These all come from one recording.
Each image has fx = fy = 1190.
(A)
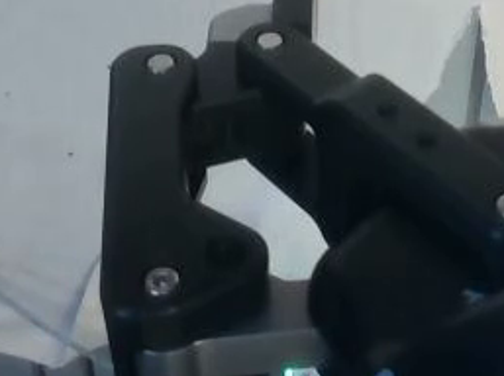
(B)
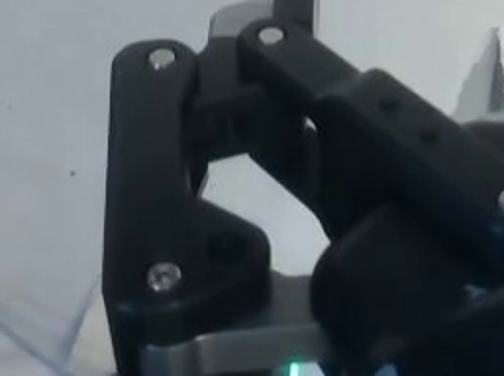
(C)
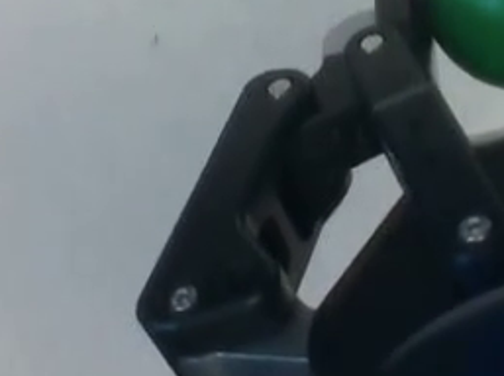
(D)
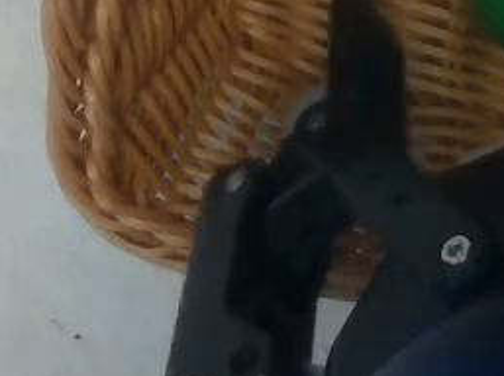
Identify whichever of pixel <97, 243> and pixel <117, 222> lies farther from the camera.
Pixel <97, 243> is farther.
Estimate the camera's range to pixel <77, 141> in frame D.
It's 272 millimetres away.
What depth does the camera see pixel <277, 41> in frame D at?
Estimated at 307 millimetres.
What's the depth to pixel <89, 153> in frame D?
The camera is 274 millimetres from pixel <89, 153> in frame D.
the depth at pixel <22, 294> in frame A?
I'd estimate 911 millimetres.
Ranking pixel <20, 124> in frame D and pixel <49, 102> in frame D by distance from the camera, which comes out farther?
Pixel <20, 124> in frame D.
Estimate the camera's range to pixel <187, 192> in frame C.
About 557 millimetres from the camera.
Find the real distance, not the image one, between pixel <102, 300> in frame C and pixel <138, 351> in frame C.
About 37 millimetres, straight-line.
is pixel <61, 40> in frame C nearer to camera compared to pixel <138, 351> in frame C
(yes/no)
Yes.
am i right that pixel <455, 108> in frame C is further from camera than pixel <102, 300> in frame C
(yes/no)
No.
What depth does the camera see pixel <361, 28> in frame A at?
Roughly 690 millimetres from the viewpoint.
